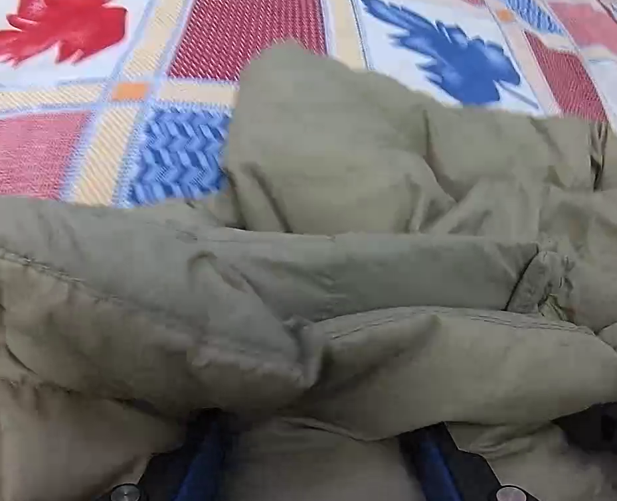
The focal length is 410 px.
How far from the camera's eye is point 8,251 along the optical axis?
0.235 ft

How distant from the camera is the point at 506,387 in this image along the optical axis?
0.092 meters

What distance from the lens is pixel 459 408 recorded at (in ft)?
0.306

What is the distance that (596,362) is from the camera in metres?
0.095

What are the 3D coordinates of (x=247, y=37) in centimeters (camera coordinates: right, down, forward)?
(-3.9, -14.0, 24.0)

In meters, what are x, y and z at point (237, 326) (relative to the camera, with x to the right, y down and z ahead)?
(-0.015, 0.016, 0.084)

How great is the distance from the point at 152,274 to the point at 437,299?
75 millimetres

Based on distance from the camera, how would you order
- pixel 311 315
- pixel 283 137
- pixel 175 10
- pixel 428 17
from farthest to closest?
pixel 428 17 → pixel 175 10 → pixel 283 137 → pixel 311 315

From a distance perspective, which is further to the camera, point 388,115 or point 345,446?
point 388,115

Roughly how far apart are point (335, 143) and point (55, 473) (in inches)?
5.20

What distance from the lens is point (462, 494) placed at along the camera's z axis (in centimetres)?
7.1

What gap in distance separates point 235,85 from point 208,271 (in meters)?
0.154

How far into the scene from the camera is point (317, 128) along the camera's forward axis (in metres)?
0.143

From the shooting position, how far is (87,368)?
8.1 centimetres

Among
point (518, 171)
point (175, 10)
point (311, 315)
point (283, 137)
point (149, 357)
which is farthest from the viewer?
point (175, 10)

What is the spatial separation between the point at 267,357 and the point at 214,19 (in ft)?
0.807

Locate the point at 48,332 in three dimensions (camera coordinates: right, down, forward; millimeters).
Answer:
(-57, 16, 76)

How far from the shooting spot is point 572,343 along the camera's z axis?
0.318 ft

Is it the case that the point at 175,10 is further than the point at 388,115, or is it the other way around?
the point at 175,10

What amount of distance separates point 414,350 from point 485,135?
127mm

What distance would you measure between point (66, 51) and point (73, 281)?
21.0 cm

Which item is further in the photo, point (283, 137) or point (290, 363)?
point (283, 137)

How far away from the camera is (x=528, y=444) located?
0.105 metres
